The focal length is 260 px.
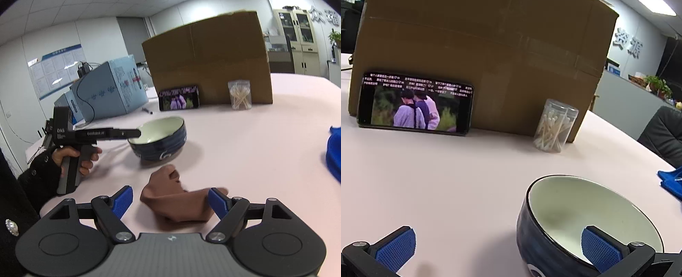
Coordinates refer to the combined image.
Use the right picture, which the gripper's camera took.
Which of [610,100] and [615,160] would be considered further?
[610,100]

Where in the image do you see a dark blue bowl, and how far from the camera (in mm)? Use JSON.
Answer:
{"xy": [571, 221], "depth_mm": 193}

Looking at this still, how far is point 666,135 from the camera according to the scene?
68.84 inches

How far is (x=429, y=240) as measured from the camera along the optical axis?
174 millimetres

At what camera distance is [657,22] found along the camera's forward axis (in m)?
4.54

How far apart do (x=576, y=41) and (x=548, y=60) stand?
0.06 m

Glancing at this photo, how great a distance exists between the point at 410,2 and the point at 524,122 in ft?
0.89

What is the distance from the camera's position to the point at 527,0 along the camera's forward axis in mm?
358

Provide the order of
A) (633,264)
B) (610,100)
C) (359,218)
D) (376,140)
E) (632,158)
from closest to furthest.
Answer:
(633,264)
(359,218)
(376,140)
(632,158)
(610,100)

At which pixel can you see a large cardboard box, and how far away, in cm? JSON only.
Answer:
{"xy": [485, 42], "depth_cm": 36.4}

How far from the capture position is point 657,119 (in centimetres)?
186.0

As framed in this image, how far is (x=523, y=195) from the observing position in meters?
0.28

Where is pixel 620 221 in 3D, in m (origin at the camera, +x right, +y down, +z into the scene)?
(0.088, 0.064, 0.185)

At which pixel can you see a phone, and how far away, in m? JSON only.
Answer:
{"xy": [415, 107], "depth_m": 0.339}

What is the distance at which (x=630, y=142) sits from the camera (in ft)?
2.39

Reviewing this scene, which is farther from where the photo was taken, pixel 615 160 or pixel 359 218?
pixel 615 160

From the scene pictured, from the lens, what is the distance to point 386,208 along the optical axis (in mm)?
188

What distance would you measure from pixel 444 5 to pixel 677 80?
618.4 cm

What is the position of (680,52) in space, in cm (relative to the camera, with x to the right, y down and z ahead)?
(395.9, -212.9, 484.2)

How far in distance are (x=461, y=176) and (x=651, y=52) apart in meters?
6.36
